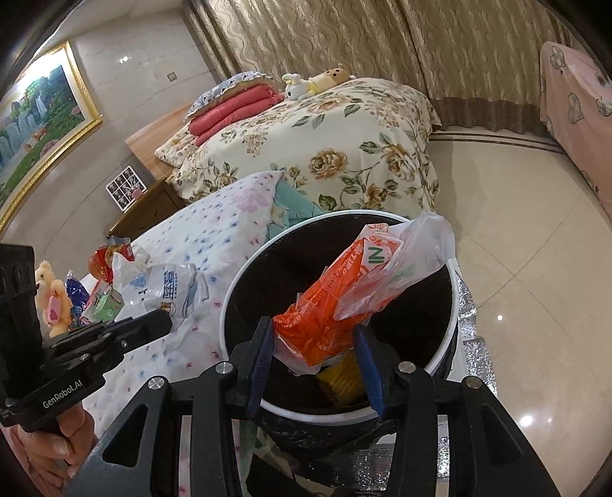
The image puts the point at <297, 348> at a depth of 11 cm.
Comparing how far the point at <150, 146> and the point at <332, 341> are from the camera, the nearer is the point at <332, 341>.
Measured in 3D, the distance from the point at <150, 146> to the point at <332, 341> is 188 cm.
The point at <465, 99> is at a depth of 109 cm.
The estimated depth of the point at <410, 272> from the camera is 10 cm.
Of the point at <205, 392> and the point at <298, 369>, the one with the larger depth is the point at <298, 369>.
